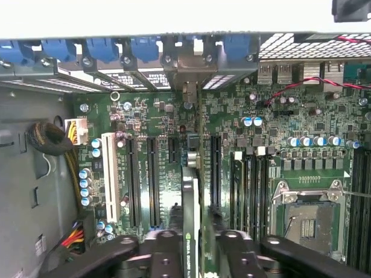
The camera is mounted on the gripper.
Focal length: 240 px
When the spot at (100, 31) and the green motherboard at (280, 123) are compared by camera distance, the farther is the green motherboard at (280, 123).
Taking the spot at (295, 5) as the reference, the spot at (75, 245) is farther away by thirteen centimetres.
For the spot at (354, 118) versus the spot at (170, 30), the deeper object is the spot at (354, 118).
A string stretched from the spot at (170, 30) to the green motherboard at (280, 123) would measure eighteen centimetres.
